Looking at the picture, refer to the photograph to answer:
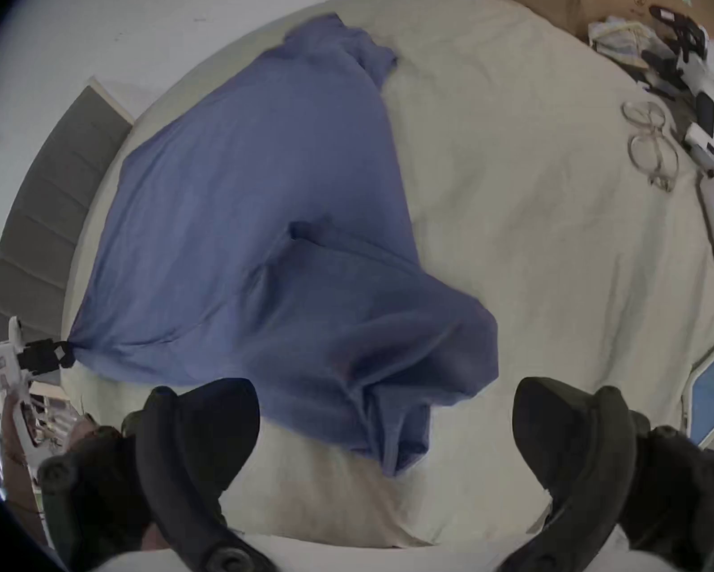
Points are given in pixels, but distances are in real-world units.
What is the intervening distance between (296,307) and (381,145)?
0.162m

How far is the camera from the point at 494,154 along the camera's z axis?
158mm

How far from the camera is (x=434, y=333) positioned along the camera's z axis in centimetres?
13.8

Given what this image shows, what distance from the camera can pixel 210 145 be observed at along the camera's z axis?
0.267m

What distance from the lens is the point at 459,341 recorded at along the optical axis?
0.135 m

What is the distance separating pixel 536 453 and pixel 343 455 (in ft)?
0.382

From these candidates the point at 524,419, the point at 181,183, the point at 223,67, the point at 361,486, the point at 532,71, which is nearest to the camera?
the point at 524,419

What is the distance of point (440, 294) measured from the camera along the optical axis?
0.145 meters

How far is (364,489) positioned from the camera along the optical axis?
5.19 inches

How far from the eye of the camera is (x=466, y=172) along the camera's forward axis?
161 millimetres

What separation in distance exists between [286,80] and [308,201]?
8.33 inches

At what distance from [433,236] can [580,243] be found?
0.108m

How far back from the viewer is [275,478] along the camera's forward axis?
0.485 feet

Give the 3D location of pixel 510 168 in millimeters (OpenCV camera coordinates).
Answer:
(113, -87, 152)

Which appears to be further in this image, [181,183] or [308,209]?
[181,183]

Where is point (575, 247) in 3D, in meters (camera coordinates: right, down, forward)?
(0.148, -0.023, 0.127)

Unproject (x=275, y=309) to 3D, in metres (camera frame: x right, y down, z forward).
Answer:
(-0.070, 0.020, 0.210)

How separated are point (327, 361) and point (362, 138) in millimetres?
205

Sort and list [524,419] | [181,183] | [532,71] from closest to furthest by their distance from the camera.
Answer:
[524,419] → [532,71] → [181,183]

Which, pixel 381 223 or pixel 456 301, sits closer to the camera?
pixel 456 301

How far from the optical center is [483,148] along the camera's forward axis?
0.531ft

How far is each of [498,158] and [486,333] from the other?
0.131 metres
